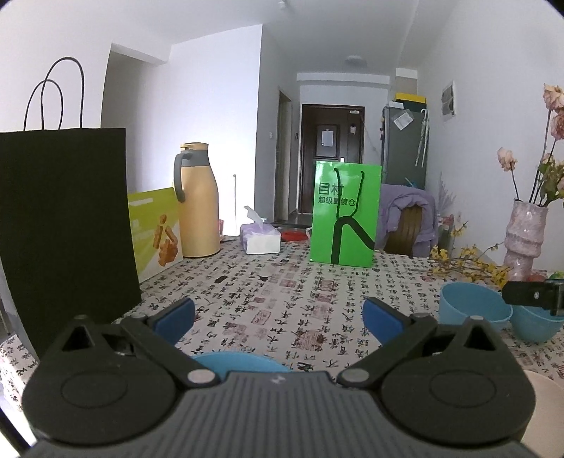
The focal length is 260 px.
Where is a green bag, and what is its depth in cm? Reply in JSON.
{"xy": [347, 190], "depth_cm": 69.4}
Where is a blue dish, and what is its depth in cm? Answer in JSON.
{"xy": [218, 361], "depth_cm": 26.4}
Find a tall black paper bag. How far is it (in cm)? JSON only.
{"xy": [65, 234], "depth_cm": 30.2}
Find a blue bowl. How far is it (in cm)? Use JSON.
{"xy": [463, 299], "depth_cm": 43.4}
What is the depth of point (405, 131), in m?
2.920
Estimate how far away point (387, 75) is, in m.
3.911
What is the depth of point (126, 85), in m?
3.260
